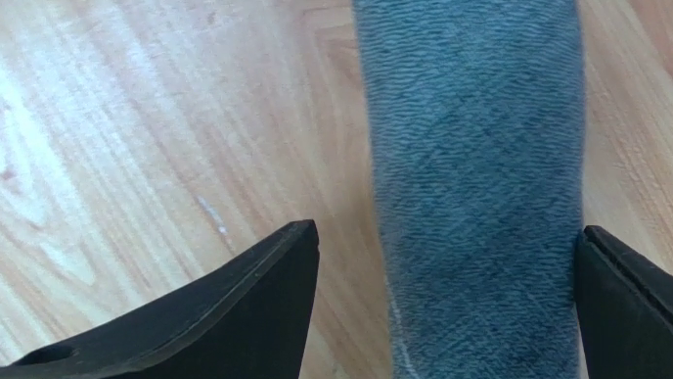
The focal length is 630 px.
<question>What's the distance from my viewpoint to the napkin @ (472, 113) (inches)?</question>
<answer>About 5.5 in.</answer>
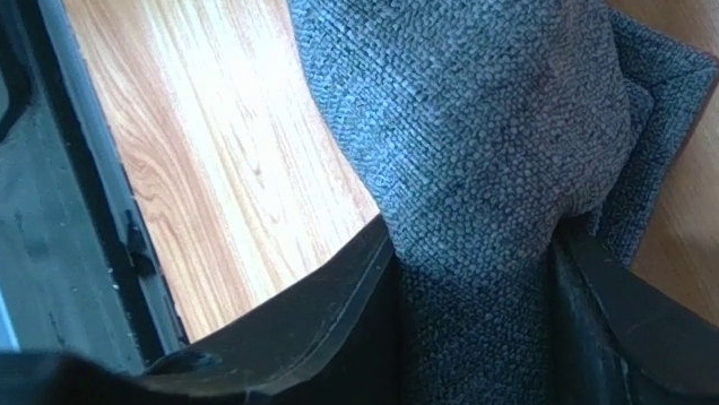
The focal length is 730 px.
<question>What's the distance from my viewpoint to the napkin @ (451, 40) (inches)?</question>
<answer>About 4.1 in.</answer>
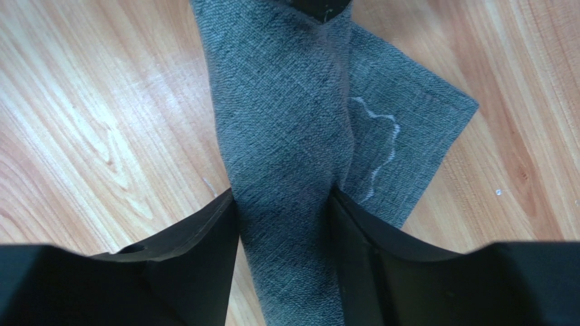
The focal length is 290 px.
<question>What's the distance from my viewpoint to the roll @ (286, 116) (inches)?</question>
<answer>About 4.4 in.</answer>
